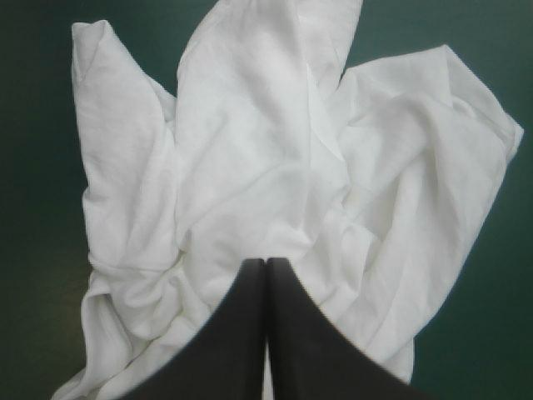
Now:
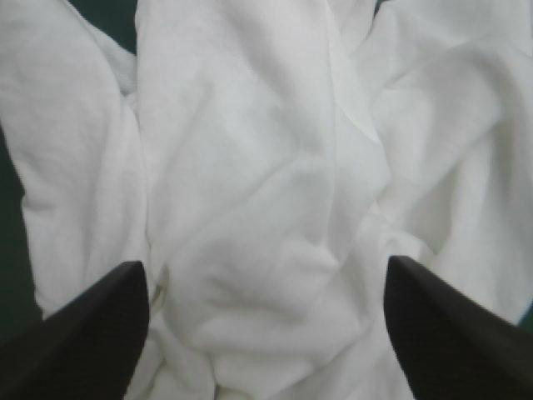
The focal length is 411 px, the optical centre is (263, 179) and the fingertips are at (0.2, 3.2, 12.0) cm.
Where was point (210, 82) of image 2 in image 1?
[226, 114]
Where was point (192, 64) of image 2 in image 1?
[214, 102]
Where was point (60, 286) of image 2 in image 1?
[108, 250]
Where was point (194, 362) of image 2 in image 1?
[202, 307]
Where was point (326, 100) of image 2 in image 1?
[304, 127]
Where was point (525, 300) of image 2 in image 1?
[451, 279]
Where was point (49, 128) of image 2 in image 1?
[113, 139]
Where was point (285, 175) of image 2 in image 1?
[274, 175]
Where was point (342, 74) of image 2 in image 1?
[317, 111]
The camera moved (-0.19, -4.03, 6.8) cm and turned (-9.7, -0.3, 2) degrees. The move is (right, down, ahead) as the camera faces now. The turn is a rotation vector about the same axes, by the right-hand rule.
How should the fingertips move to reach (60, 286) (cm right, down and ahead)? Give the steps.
Same point in image 1: (108, 250)
Lens distortion: small
Without the rotation = (108, 250) rotated by (9.7, 0.3, -2) degrees = (114, 185)
Shift in y = 185 - 286 = -101 px
Pixels from centre = 185 - 179 = 6 px
Depth = (focal length * move down - pixels from centre * move ahead) / shift = (411 * (-4.03) - 6 * 6.8) / (-101) = (-1656.33 - 40.8) / (-101) = -1697.13 / (-101) = 16.8 cm
Right of the camera = (x - centre x) * depth / focal length = (60 - 263) * 16.8 / 411 = -8.3 cm
Down from the camera = (y - centre y) * depth / focal length = (286 - 179) * 16.8 / 411 = 4.4 cm
Offset = (right, down, depth) - fingertips = (-8.3, 4.4, 16.8) - (0.2, 3.2, 12.0) = (-8.5, 1.2, 4.8) cm
Between the fingers? no
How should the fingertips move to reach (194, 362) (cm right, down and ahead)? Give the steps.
Same point in image 1: (202, 307)
Lens distortion: small
Without the rotation = (202, 307) rotated by (9.7, 0.3, -2) degrees = (210, 236)
Shift in y = 236 - 362 = -126 px
Pixels from centre = 236 - 179 = 57 px
Depth = (focal length * move down - pixels from centre * move ahead) / shift = (411 * (-4.03) - 57 * 6.8) / (-126) = (-1656.33 - 387.6) / (-126) = -2043.93 / (-126) = 16.2 cm
Right of the camera = (x - centre x) * depth / focal length = (194 - 263) * 16.2 / 411 = -2.7 cm
Down from the camera = (y - centre y) * depth / focal length = (362 - 179) * 16.2 / 411 = 7.2 cm
Offset = (right, down, depth) - fingertips = (-2.7, 7.2, 16.2) - (0.2, 3.2, 12.0) = (-2.9, 4.0, 4.2) cm
Between the fingers? no
